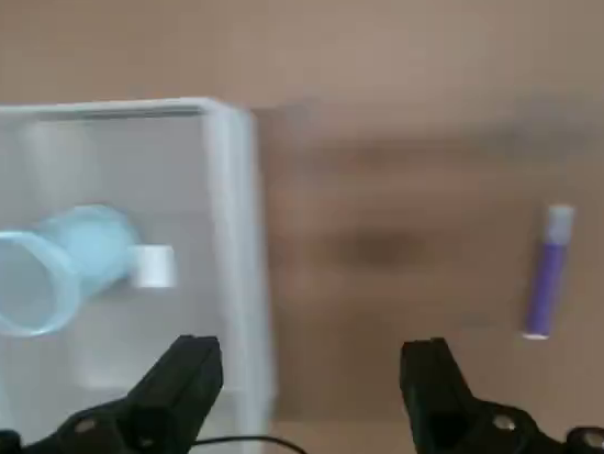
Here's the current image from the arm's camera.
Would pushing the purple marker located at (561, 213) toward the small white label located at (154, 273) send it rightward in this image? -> no
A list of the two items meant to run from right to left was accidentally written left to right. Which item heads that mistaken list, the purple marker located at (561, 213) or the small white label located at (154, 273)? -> the small white label
